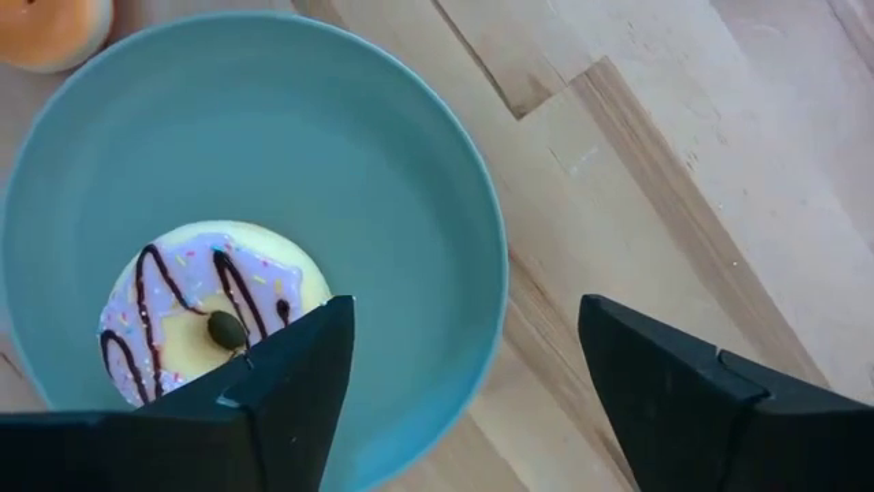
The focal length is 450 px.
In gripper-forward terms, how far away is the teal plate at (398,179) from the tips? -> The approach-axis offset between the TCP and the teal plate at (398,179) is 0.078 meters.
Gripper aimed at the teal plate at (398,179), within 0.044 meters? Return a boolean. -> True
